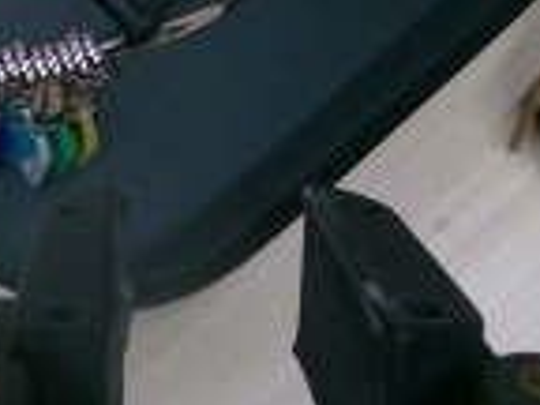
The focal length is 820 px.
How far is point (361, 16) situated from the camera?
326 millimetres

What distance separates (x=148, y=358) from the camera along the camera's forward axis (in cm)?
30.0

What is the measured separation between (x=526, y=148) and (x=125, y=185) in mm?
168

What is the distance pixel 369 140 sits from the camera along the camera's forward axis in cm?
32.3

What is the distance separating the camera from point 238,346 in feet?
1.024

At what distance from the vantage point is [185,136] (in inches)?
11.92

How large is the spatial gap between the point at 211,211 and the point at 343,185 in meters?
0.054

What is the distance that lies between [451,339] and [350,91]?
0.251 m

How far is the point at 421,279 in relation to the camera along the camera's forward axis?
0.088 meters

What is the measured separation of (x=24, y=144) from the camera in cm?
27.1

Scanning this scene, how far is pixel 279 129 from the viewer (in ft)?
1.036

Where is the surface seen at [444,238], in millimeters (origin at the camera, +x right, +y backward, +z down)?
(68, -342, 14)

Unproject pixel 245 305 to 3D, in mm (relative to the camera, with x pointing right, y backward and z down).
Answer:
(-11, -313, 39)

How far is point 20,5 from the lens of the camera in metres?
0.279

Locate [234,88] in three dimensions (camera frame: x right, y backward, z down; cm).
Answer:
(-1.5, -30.9, -4.3)

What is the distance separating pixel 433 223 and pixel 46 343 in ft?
0.917
